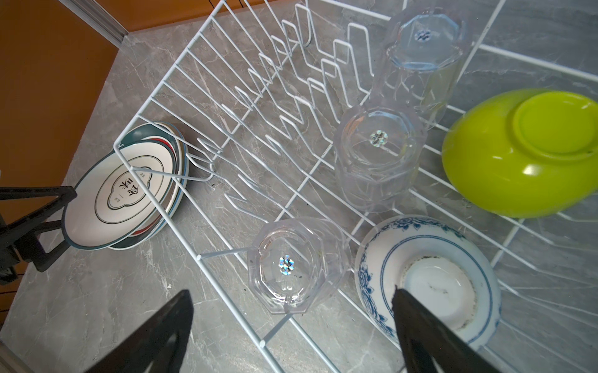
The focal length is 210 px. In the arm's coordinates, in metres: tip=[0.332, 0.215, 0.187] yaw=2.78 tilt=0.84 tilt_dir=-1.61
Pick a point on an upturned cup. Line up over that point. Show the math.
Upturned cup: at (288, 264)
Going straight down, the gripper lands at: (319, 282)
Gap right in the image ≈ -0.023 m
Gap up in the image ≈ 0.012 m
Image right, in the arm's axes = (cos(yaw), sin(yaw)) = (cos(2.78), sin(2.78)) = (-0.935, 0.354)
Image up, in the arm's axes = (-sin(yaw), cos(yaw)) = (-0.354, -0.935)
Move = gap right × image right + gap up × image up = -0.023 × (-0.935, 0.354) + 0.012 × (-0.354, -0.935) = (0.017, -0.019) m
Goal = tip + move = (0.332, 0.215) + (0.017, -0.019) = (0.349, 0.196) m
Distance to move = √(0.017² + (-0.019)²) = 0.025 m
Lined up before moving (within 0.02 m)? 0.025 ≥ 0.02, so no
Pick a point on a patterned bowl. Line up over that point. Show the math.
Patterned bowl: at (436, 277)
Going straight down, the gripper lands at: (319, 282)
Gap right in the image ≈ 0.082 m
Gap up in the image ≈ 0.002 m
Image right, in the arm's axes = (cos(yaw), sin(yaw)) = (cos(2.78), sin(2.78)) = (-0.935, 0.354)
Image up, in the arm's axes = (-sin(yaw), cos(yaw)) = (-0.354, -0.935)
Move = gap right × image right + gap up × image up = 0.082 × (-0.935, 0.354) + 0.002 × (-0.354, -0.935) = (-0.077, 0.027) m
Goal = tip + move = (0.332, 0.215) + (-0.077, 0.027) = (0.255, 0.242) m
Distance to move = √((-0.077)² + 0.027²) = 0.082 m
Lined up before moving (within 0.02 m)? 0.082 ≥ 0.02, so no
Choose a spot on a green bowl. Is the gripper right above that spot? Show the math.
Green bowl: at (517, 154)
Going straight down, the gripper lands at: (319, 282)
Gap right in the image ≈ 0.153 m
Gap up in the image ≈ 0.086 m
Image right, in the arm's axes = (cos(yaw), sin(yaw)) = (cos(2.78), sin(2.78)) = (-0.935, 0.354)
Image up, in the arm's axes = (-sin(yaw), cos(yaw)) = (-0.354, -0.935)
Move = gap right × image right + gap up × image up = 0.153 × (-0.935, 0.354) + 0.086 × (-0.354, -0.935) = (-0.173, -0.026) m
Goal = tip + move = (0.332, 0.215) + (-0.173, -0.026) = (0.159, 0.189) m
Distance to move = √((-0.173)² + (-0.026)²) = 0.175 m
Lined up (within 0.02 m)? 0.175 ≥ 0.02, so no
